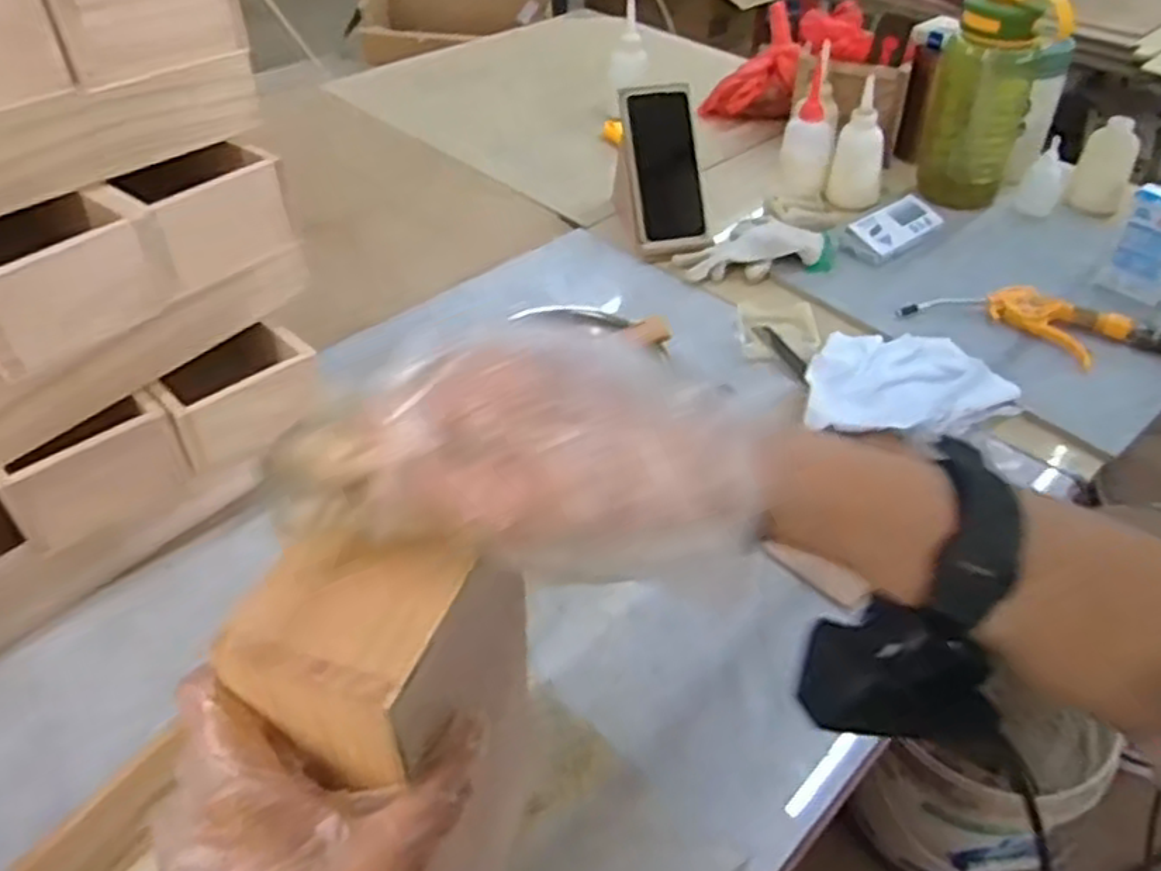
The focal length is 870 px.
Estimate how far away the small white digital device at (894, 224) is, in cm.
100.0
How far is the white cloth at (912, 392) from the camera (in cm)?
78.9
